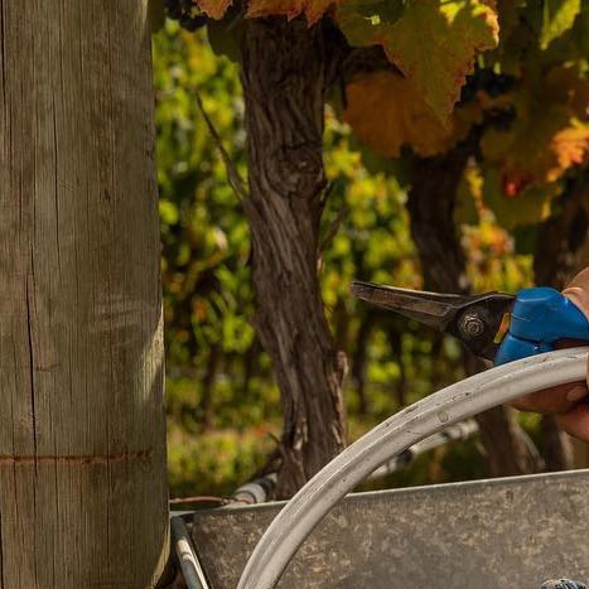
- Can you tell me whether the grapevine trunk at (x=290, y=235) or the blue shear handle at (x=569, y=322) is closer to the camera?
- It's the blue shear handle.
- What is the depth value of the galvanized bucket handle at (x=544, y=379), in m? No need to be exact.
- Estimated at 1.00 m.
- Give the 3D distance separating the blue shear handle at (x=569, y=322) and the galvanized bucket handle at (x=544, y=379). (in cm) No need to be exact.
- Roughly 6 cm in a straight line.
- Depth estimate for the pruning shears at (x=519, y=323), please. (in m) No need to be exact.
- 1.05 m or so.
